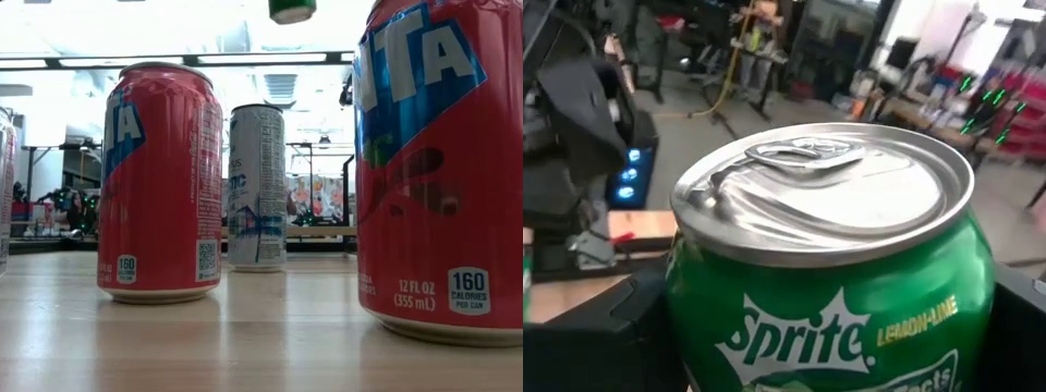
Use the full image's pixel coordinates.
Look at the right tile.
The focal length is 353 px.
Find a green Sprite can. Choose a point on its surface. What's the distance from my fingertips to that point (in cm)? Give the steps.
Where the fingertips would meet: at (830, 255), depth ≈ 10.9 cm
Green Sprite can: at (828, 271), depth ≈ 5.5 cm
Forward = object depth − fingertip depth = 5.5 − 10.9 = -5.4 cm
Right of the fingertips ≈ -0.6 cm
Down from the fingertips ≈ -0.7 cm
Distance = √(forward² + right² + down²) = √((-5.4)² + (-0.6)² + (-0.7)²) = 5.5 cm
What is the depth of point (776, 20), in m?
3.615
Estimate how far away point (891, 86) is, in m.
3.288
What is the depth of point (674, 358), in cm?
7.5
